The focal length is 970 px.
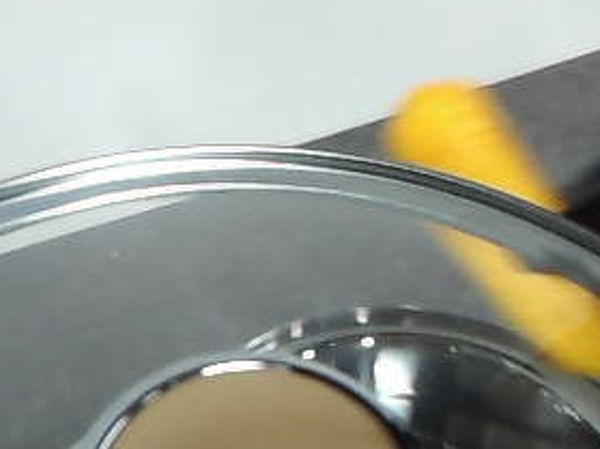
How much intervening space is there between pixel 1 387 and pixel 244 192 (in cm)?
46.7

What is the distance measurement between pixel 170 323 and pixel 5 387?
0.12m

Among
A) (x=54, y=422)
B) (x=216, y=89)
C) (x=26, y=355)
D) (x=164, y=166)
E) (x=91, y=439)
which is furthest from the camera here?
(x=216, y=89)

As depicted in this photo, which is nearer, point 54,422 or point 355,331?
point 355,331

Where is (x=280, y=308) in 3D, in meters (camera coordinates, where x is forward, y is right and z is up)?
(0.605, -0.012, -0.052)

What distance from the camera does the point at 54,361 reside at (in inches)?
26.31

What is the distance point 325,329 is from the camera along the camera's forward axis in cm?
51.6

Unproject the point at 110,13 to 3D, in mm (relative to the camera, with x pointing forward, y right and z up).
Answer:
(791, -151, 167)

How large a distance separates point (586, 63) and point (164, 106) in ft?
1.69

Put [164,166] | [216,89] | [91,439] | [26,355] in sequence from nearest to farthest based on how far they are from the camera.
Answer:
[91,439] → [164,166] → [26,355] → [216,89]

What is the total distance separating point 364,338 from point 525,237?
27.7cm

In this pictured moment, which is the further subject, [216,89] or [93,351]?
[216,89]

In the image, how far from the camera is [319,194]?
23.8 cm

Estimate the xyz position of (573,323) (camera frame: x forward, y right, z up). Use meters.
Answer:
(0.227, 0.063, -0.023)

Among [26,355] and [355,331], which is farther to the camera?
[26,355]

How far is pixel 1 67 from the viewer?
76.6 cm

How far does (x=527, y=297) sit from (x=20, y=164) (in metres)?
0.66

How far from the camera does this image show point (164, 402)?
108mm

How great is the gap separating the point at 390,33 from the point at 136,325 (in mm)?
414

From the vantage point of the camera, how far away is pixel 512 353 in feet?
1.53

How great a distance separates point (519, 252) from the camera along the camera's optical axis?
229 mm

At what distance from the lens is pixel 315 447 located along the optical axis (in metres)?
0.10

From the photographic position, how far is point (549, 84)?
3.562ft
